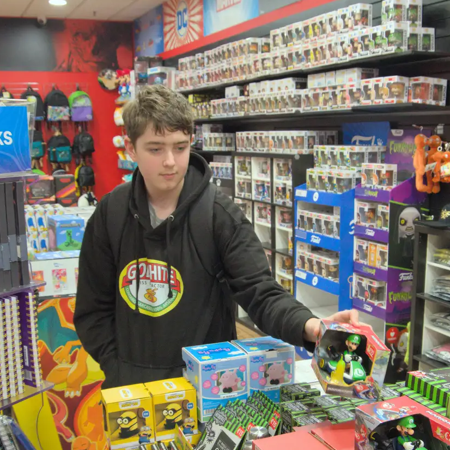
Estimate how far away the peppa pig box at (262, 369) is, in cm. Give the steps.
Edges: (273, 338), (273, 401)
Actual size: about 18.2 cm
Size in pixels = 401 - 338 = 63 px
Focal length: about 620 px
Depth = focal length * actual size / size in pixels = 620 * 18.2 / 63 = 179.1 cm
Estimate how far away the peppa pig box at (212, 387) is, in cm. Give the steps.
Edges: (205, 344), (205, 422)
Actual size: about 21.5 cm
Size in pixels = 422 - 344 = 78 px
Depth = focal length * actual size / size in pixels = 620 * 21.5 / 78 = 170.9 cm
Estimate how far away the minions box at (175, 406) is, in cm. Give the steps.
Edges: (172, 378), (172, 438)
Actual size: about 16.4 cm
Size in pixels = 438 - 378 = 60 px
Depth = focal length * actual size / size in pixels = 620 * 16.4 / 60 = 169.5 cm
